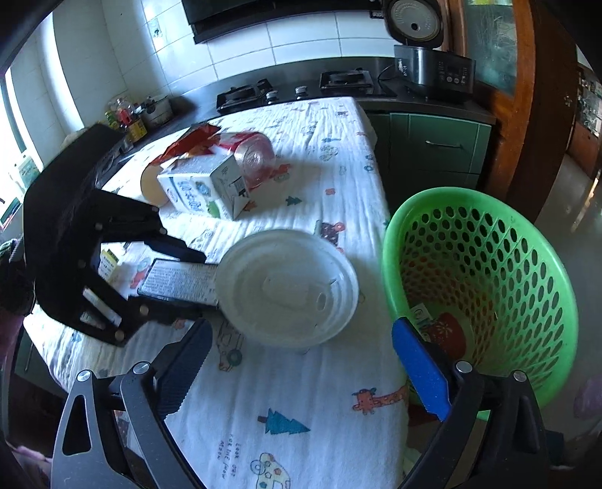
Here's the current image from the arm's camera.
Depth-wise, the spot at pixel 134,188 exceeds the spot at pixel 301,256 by 24.9 centimetres.
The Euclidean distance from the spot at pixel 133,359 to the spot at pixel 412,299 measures 41.3 centimetres.
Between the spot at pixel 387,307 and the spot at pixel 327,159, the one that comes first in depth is the spot at pixel 387,307.
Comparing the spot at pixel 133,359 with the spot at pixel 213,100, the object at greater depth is the spot at pixel 213,100.
